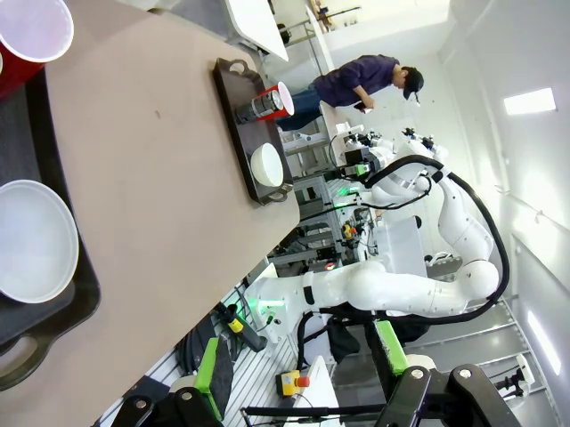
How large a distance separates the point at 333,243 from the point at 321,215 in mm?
210

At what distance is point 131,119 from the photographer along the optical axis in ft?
1.68

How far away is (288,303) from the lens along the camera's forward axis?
889 mm

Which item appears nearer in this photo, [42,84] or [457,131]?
[42,84]

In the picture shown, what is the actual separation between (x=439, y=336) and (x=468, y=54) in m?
3.44

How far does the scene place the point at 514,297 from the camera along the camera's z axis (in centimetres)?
331.8

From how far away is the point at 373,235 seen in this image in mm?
2180

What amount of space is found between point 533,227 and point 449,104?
75.13 inches

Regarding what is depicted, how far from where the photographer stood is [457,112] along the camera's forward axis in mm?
3641

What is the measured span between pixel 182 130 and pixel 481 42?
377.1cm

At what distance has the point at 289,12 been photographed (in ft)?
9.33

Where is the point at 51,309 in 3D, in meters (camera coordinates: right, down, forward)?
(-0.264, 0.103, 0.302)

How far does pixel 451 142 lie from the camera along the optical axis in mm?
3738

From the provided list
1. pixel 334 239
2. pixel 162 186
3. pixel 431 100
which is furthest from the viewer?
pixel 431 100

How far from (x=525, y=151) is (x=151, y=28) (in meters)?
3.54

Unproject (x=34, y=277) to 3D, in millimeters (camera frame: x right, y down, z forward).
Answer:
(-260, 60, 272)

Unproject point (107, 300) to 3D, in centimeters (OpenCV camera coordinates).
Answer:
(-23.8, 11.1, 39.9)

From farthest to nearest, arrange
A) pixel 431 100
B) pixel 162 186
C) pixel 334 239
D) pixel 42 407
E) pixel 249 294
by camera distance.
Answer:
pixel 431 100 > pixel 334 239 > pixel 249 294 > pixel 162 186 > pixel 42 407

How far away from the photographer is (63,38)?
9.92 inches

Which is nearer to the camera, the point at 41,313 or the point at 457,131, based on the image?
the point at 41,313

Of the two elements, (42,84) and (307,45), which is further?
(307,45)

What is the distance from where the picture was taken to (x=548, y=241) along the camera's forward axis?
8.099 feet

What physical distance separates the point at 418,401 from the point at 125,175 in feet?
1.69
